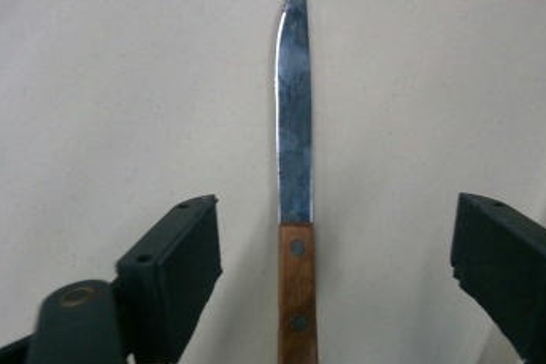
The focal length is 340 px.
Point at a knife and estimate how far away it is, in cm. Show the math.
Pixel: (299, 363)
Endpoints: (278, 190), (311, 190)
Apparent size = 311 − 278 = 33 px
Actual size ≈ 1.3 cm
Distance = focal length × actual size ÷ apparent size = 340 × 1.3 ÷ 33 = 13.4 cm
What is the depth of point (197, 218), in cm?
8.2
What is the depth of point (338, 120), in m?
0.147
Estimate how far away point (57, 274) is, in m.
0.125
